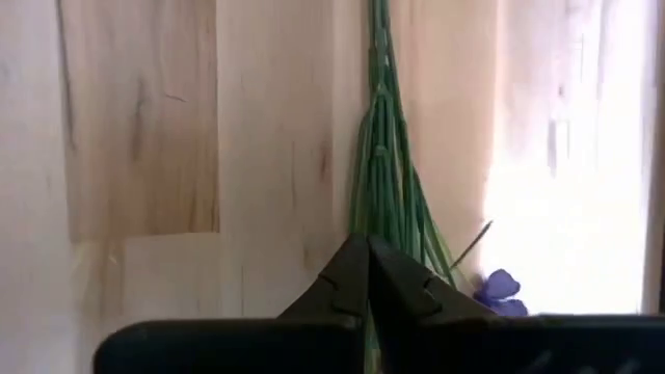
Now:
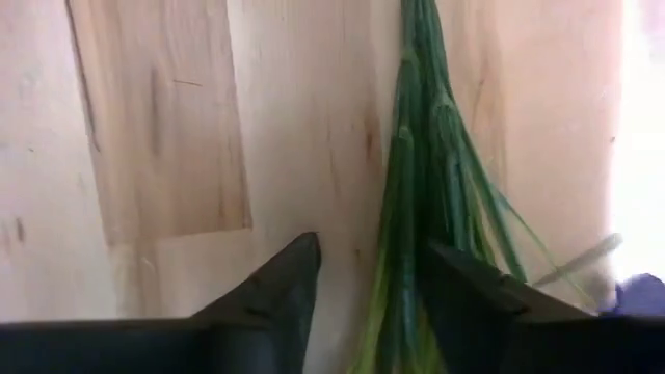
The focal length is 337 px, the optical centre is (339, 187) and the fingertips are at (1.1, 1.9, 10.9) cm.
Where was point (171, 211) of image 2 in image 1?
[144, 212]
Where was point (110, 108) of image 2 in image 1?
[92, 111]
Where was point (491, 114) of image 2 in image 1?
[414, 149]
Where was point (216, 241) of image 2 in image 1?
[185, 242]
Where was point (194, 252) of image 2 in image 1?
[163, 252]
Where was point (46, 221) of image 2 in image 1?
[8, 214]
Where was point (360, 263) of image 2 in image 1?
[308, 260]
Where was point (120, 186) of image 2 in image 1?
[93, 185]
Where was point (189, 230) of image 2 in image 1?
[160, 230]
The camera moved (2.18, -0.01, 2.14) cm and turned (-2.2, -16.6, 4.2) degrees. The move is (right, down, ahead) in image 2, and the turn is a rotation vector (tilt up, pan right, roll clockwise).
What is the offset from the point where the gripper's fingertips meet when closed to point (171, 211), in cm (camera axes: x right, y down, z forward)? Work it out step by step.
In image 1: (144, 212)
Lens distortion: small
With the camera's turn undone = (144, 212) rotated by (2.2, 16.6, -4.2) degrees = (260, 206)
Shift in x = 260 − 171 = 89 px
Pixels from centre = 260 − 339 = -79 px
Depth = (focal length × move right − pixels from centre × move ahead) ÷ shift = (337 × 2.18 − (-79) × 2.14) ÷ 89 = (734.66 − (-169.06)) ÷ 89 = 903.72 ÷ 89 = 10.2 cm
Right of the camera = (x − centre x) × depth ÷ focal length = (171 − 339) × 10.2 ÷ 337 = -5.1 cm
Down from the camera = (y − centre y) × depth ÷ focal length = (211 − 187) × 10.2 ÷ 337 = 0.7 cm
Offset = (right, down, depth) − fingertips = (-5.1, 0.7, 10.2) − (1.1, 1.9, 10.9) = (-6.2, -1.2, -0.7) cm
Between the fingers? no
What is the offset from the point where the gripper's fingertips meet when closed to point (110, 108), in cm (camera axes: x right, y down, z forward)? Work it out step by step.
In image 1: (92, 111)
Lens distortion: small
With the camera's turn undone = (92, 111) rotated by (2.2, 16.6, -4.2) degrees = (213, 122)
Shift in x = 213 − 110 = 103 px
Pixels from centre = 213 − 339 = -126 px
Depth = (focal length × move right − pixels from centre × move ahead) ÷ shift = (337 × 2.18 − (-126) × 2.14) ÷ 103 = (734.66 − (-269.64)) ÷ 103 = 1004.3 ÷ 103 = 9.8 cm
Right of the camera = (x − centre x) × depth ÷ focal length = (110 − 339) × 9.8 ÷ 337 = -6.7 cm
Down from the camera = (y − centre y) × depth ÷ focal length = (108 − 187) × 9.8 ÷ 337 = -2.3 cm
Offset = (right, down, depth) − fingertips = (-6.7, -2.3, 9.8) − (1.1, 1.9, 10.9) = (-7.8, -4.2, -1.1) cm
Between the fingers? no
